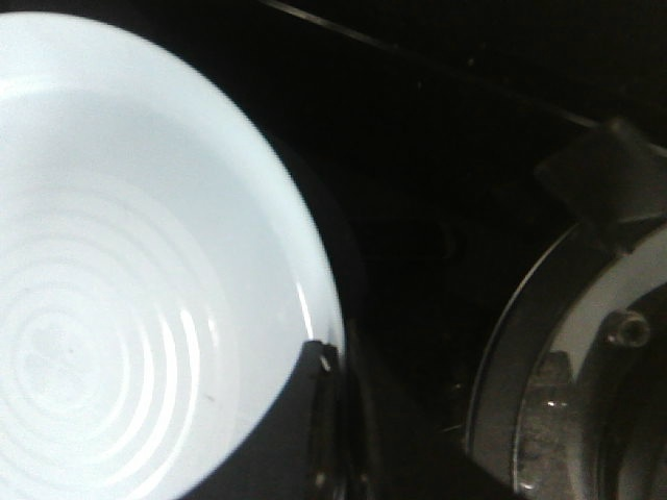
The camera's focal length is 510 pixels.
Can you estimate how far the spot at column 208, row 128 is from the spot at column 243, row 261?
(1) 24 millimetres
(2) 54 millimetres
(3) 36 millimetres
3

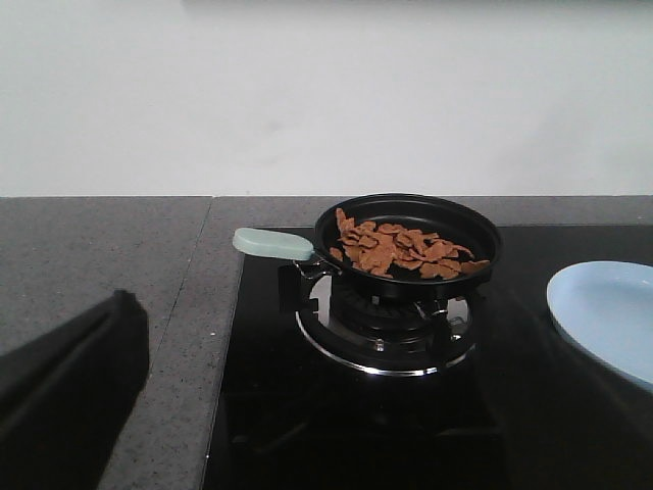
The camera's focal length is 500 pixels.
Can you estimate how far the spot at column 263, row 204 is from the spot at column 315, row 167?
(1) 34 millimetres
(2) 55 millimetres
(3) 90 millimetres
3

